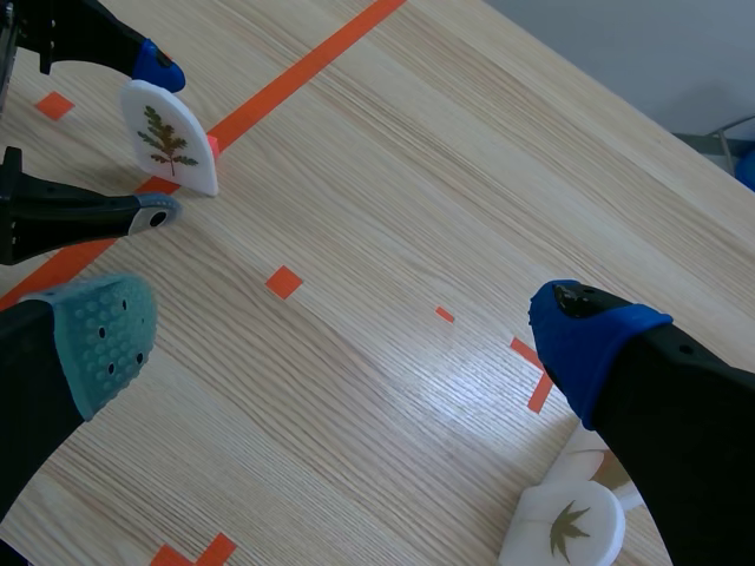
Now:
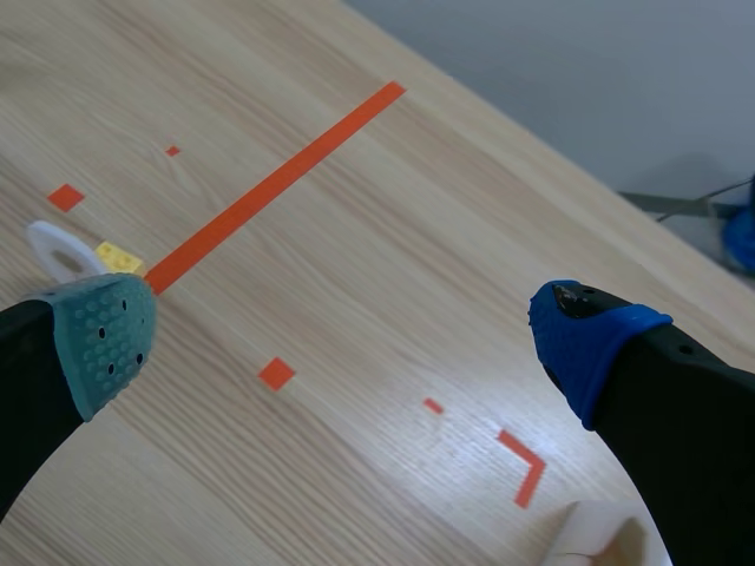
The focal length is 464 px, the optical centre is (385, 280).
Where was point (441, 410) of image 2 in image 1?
[453, 319]
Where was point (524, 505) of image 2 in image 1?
[536, 409]
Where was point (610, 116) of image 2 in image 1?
[623, 43]
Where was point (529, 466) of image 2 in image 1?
[541, 373]
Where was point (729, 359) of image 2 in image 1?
[745, 272]
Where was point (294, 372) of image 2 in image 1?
[301, 280]
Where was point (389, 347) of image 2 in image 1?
[399, 257]
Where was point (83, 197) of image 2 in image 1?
[72, 105]
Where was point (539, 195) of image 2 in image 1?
[552, 106]
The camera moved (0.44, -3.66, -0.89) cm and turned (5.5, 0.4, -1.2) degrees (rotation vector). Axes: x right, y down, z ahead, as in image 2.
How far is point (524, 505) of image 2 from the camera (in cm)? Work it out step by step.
Match in image 1: (536, 409)
Lens distortion: small
Corrected for the turn = (536, 409) rotated by (-5.5, -0.4, 1.2) degrees = (534, 461)
Disparity in y = 461 - 505 = -44 px
Pixels from centre = 461 - 280 = 181 px
Depth = (focal length · move down - pixels from centre · move ahead) / disparity = (464 · (-3.66) - 181 · (-0.89)) / (-44) = (-1698.24 - (-161.09)) / (-44) = -1537.15 / (-44) = 34.9 cm
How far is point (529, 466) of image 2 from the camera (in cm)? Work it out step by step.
Match in image 1: (541, 373)
Lens distortion: small
Corrected for the turn = (541, 373) rotated by (-5.5, -0.4, 1.2) degrees = (539, 423)
Disparity in y = 423 - 466 = -43 px
Pixels from centre = 423 - 280 = 143 px
Depth = (focal length · move down - pixels from centre · move ahead) / disparity = (464 · (-3.66) - 143 · (-0.89)) / (-43) = (-1698.24 - (-127.27)) / (-43) = -1570.97 / (-43) = 36.5 cm
